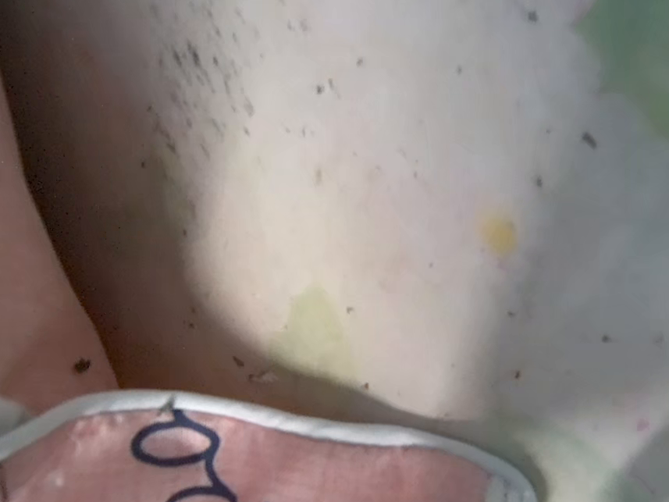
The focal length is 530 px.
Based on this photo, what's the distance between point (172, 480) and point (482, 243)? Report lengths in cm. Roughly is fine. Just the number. 8
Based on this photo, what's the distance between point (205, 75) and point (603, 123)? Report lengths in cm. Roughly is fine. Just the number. 9
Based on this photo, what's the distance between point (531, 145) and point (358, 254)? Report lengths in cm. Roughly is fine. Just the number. 4
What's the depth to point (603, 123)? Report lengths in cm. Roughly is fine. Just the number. 8
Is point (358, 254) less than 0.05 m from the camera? No.
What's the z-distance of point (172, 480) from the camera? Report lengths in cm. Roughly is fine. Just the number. 12
